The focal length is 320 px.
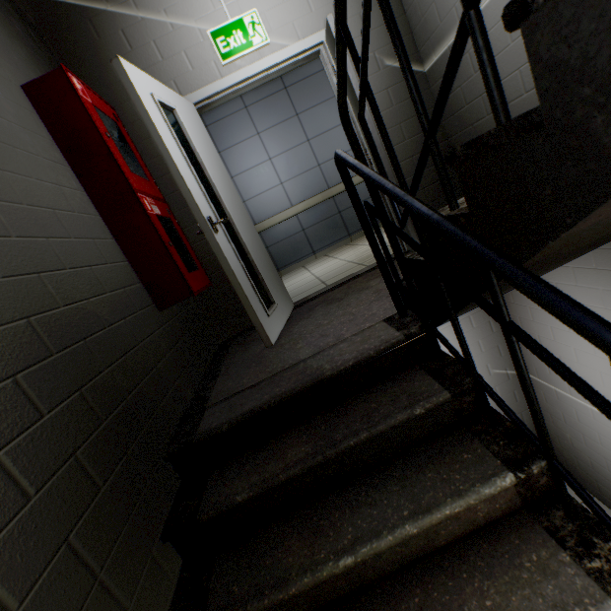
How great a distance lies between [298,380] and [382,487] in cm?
62

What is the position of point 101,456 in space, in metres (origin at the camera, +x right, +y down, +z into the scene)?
(-0.79, 0.59, 1.23)

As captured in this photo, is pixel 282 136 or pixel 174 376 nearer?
pixel 174 376

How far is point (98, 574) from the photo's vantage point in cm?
100

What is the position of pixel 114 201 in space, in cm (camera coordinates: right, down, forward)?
(-128, -70, 213)

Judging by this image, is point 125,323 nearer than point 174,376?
Yes

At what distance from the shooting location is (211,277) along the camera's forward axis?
10.5ft

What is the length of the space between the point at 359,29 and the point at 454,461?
3.57 meters

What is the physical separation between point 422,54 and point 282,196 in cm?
361

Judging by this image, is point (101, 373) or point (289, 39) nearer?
point (101, 373)

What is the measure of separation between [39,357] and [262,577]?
1144 millimetres

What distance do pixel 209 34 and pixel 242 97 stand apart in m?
3.39

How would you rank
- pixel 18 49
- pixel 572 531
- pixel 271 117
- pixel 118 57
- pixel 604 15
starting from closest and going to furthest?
pixel 604 15, pixel 572 531, pixel 118 57, pixel 18 49, pixel 271 117

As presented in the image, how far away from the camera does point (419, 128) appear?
3.13 meters

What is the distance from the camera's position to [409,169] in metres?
3.19

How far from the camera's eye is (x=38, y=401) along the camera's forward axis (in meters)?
1.09

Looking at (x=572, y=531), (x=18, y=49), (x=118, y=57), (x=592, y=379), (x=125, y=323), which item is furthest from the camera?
(x=592, y=379)

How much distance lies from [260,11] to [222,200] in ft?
5.88

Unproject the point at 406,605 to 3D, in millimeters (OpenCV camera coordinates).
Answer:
(329, 973, 1016)

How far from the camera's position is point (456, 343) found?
3.63m

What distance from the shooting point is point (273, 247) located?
252 inches

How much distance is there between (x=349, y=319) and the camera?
7.09 ft

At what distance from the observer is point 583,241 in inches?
38.6
